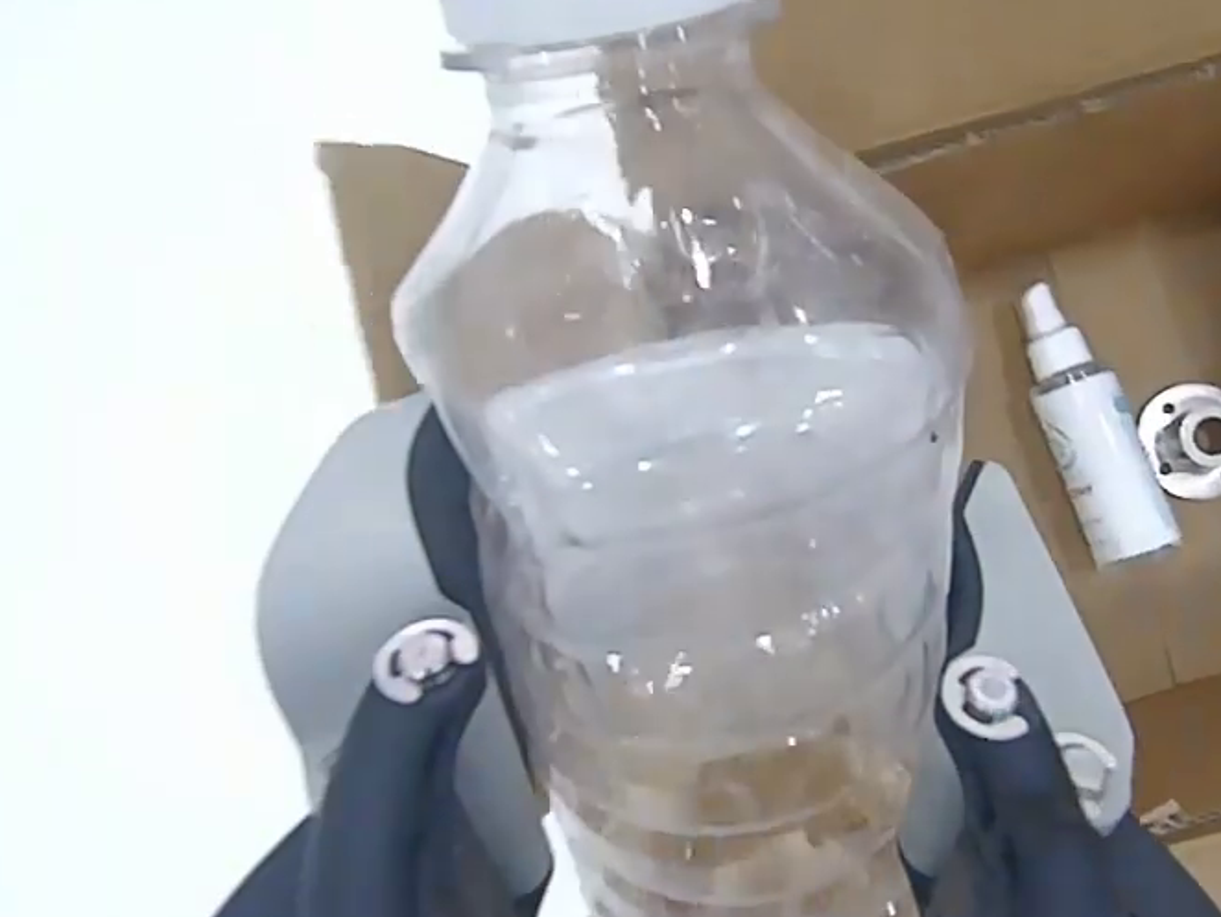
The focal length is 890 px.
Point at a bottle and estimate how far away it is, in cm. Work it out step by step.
Location: (1079, 401)
Opposite edges: (1032, 284), (1141, 557)
Apparent size = sqrt((1141 - 1032)**2 + (557 - 284)**2) = 294 px
True size ~ 13.6 cm
Depth = focal length * true size / apparent size = 890 * 13.6 / 294 = 41.2 cm
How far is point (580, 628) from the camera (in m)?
0.105
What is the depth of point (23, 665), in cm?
45.6
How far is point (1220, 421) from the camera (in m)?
0.426
